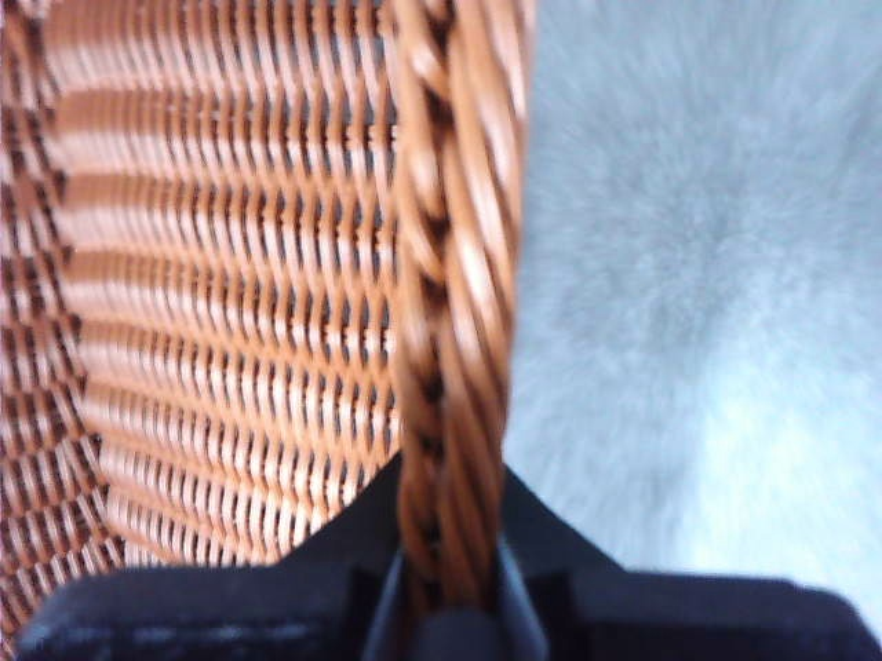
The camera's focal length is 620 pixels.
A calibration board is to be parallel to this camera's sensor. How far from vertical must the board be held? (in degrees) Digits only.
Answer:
62
